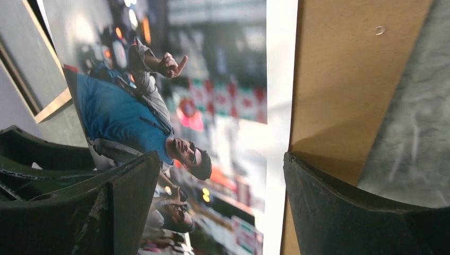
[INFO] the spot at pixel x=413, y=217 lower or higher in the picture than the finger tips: Lower
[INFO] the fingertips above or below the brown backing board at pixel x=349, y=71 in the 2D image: Below
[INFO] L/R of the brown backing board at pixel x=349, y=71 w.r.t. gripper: Right
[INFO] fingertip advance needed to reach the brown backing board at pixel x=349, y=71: 1.3 cm
